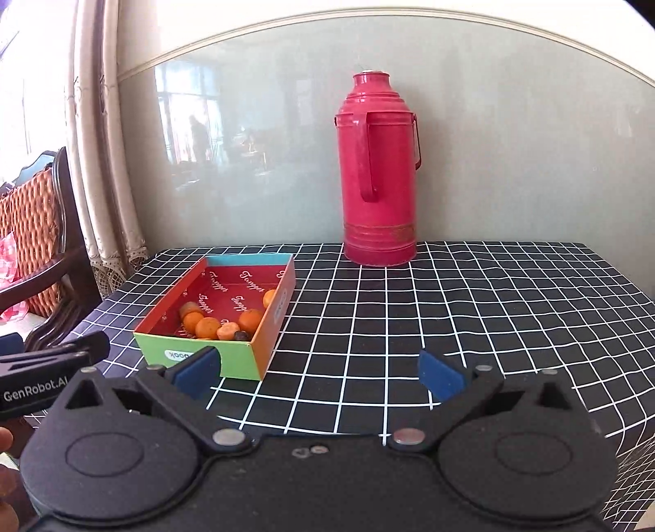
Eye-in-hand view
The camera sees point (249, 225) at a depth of 715 mm.
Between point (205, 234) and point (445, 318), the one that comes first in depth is point (445, 318).
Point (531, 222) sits 586 mm from the camera.
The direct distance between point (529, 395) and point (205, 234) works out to 779 mm.
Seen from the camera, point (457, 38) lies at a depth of 445 mm.
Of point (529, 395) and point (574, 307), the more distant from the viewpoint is point (574, 307).
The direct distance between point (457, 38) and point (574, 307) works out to 572 mm.
